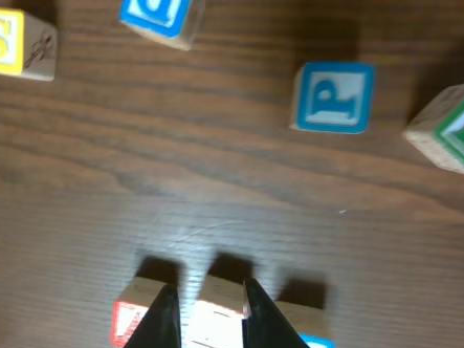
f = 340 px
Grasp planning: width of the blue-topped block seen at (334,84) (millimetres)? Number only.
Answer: 32
